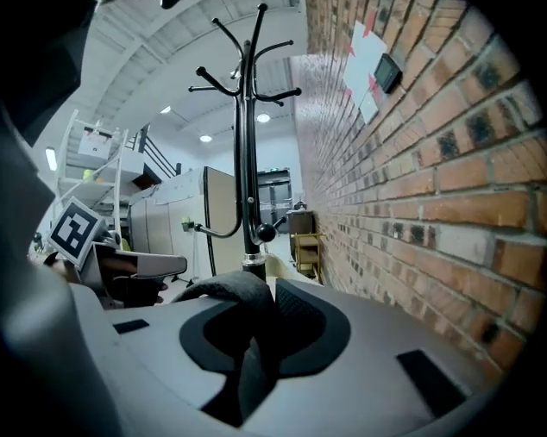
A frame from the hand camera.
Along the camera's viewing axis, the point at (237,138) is 0.8 ft out.
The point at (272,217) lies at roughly 16.8 ft from the camera.
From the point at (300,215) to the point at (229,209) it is 3.8 ft.
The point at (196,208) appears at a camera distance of 5.2 ft.
